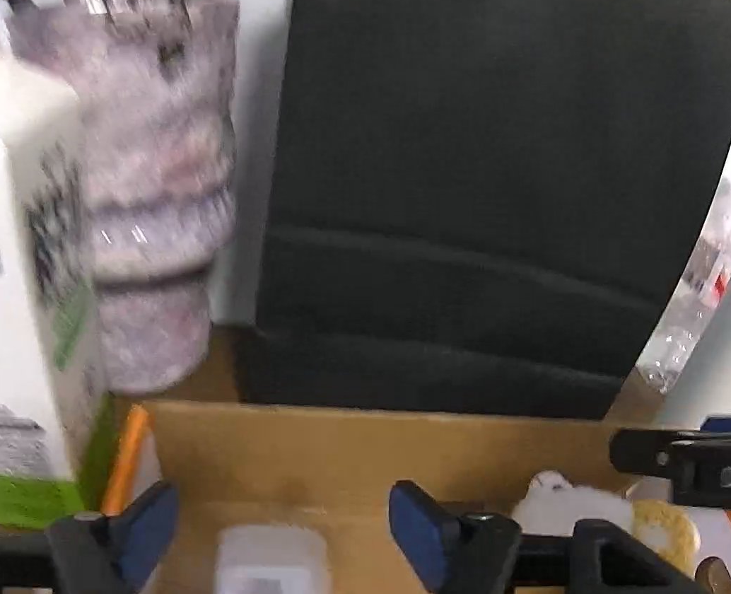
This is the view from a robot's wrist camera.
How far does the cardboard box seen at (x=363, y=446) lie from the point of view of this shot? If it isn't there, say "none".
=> 24.8 cm
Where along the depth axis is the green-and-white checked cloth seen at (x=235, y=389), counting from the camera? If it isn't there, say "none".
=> none
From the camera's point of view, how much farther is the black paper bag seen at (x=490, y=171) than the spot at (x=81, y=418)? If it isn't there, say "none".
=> 5.9 cm
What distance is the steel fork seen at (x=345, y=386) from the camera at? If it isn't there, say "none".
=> none
